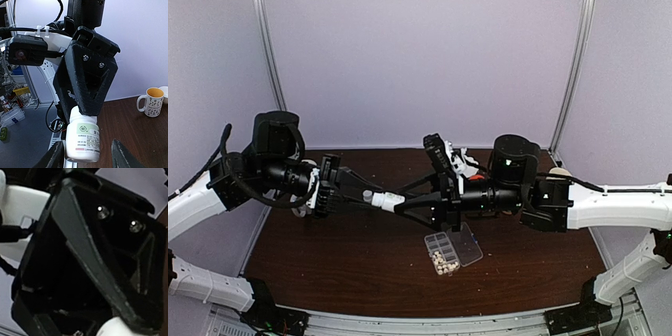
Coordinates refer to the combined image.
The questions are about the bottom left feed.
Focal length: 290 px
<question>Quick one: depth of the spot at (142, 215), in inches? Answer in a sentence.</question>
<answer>The spot at (142, 215) sits 6.1 inches from the camera.</answer>
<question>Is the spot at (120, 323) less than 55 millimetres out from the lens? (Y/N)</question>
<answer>N.</answer>
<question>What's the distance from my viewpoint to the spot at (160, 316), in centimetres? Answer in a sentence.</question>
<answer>Relative to the camera, the spot at (160, 316) sits at a depth of 11.2 centimetres.</answer>
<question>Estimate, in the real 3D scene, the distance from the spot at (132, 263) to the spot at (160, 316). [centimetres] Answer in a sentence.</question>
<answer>A string stretched from the spot at (132, 263) to the spot at (160, 316) would measure 4.7 centimetres.</answer>
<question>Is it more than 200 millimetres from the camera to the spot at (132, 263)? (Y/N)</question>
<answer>N.</answer>
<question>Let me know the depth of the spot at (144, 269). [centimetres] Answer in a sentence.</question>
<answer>The distance from the camera to the spot at (144, 269) is 14.1 centimetres.</answer>
